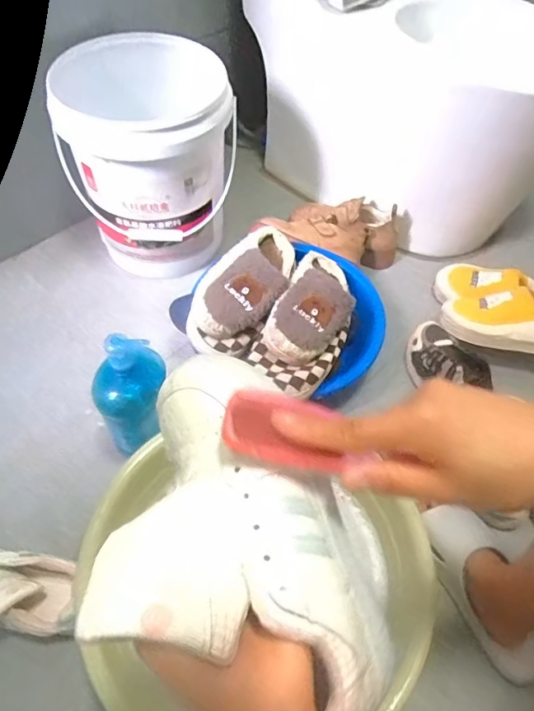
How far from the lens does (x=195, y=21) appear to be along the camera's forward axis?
984 millimetres

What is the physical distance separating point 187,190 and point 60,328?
0.35 metres

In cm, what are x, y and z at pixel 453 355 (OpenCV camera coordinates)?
(31.3, 0.1, 82.6)

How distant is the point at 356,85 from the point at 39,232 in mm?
880

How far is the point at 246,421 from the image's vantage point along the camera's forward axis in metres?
0.28

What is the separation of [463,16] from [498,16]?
76mm

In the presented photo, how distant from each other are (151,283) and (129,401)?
377 millimetres

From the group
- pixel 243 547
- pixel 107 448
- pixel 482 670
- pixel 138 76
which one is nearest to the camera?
pixel 243 547

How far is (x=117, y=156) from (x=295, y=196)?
0.52 m

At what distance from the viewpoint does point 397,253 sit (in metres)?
1.09

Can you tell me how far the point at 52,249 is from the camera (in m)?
1.06

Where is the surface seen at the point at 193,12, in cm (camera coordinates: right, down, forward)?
(-14.6, -67.9, 97.4)

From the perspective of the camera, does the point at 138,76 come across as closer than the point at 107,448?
No

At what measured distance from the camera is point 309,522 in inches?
11.52

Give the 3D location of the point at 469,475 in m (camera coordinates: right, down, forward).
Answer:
(0.105, 0.063, 0.257)

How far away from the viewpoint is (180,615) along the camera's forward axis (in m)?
0.23

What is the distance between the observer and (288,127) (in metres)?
1.10

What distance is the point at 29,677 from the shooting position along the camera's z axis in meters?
0.64

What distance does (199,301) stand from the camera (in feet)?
2.54

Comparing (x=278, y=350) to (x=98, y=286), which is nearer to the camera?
(x=278, y=350)

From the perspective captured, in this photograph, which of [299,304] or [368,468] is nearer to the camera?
[368,468]

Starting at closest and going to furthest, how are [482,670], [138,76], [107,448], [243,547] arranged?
[243,547] → [482,670] → [107,448] → [138,76]

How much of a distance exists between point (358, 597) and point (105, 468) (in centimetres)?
57.7
